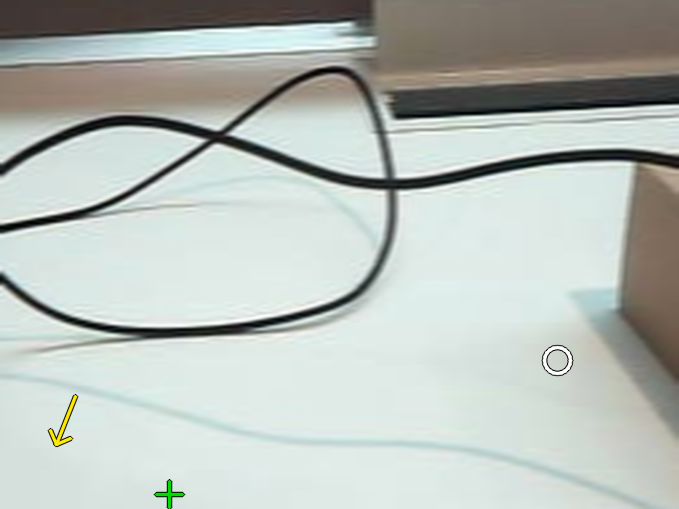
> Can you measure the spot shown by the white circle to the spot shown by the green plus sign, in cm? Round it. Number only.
16
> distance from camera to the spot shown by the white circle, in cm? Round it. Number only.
45
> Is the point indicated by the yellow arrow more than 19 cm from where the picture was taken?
yes
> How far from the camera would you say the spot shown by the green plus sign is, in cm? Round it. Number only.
38
